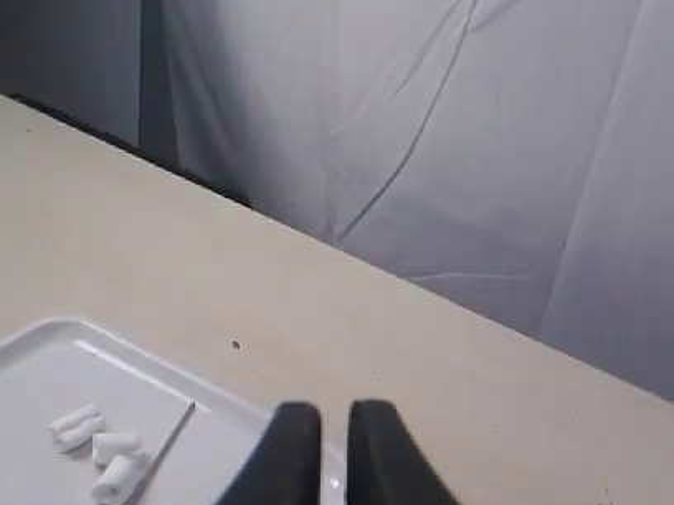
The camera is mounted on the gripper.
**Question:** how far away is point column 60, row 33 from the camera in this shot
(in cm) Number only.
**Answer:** 109.9

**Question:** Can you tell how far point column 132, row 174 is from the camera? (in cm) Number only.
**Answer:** 82.9

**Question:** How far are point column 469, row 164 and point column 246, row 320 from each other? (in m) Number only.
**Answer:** 0.277

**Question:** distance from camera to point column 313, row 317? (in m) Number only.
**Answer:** 0.651

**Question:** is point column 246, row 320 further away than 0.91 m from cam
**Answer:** nope

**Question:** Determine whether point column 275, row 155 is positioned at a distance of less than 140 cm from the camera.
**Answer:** yep

